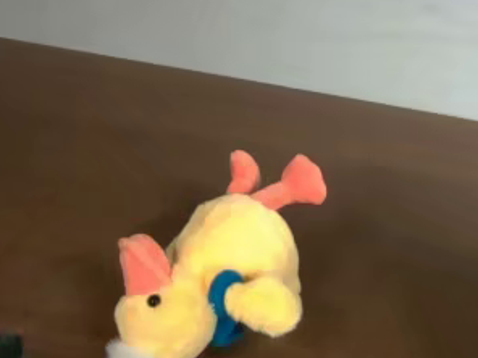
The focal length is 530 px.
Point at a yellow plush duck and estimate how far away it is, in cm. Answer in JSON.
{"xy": [220, 284], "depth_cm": 26.7}
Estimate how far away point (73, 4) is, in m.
0.60
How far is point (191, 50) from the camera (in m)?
0.62
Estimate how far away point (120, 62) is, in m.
0.61
